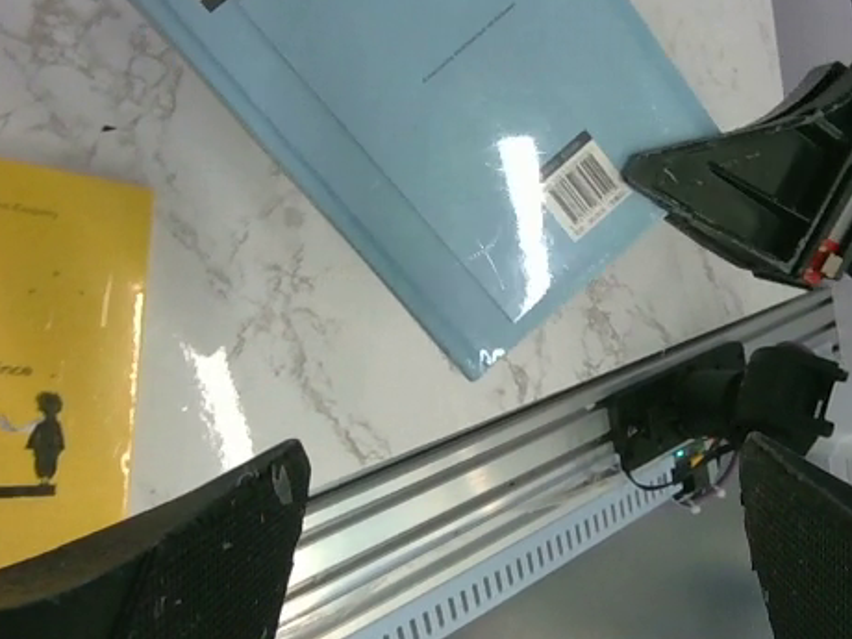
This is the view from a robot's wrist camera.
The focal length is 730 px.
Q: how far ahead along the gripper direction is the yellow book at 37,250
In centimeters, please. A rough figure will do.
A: Approx. 18 cm.
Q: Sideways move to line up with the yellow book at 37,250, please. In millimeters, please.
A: Left 237 mm.
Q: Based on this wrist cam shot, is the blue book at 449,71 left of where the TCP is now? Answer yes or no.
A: Yes.
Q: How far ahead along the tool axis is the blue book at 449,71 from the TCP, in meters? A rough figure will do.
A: Approx. 0.17 m.
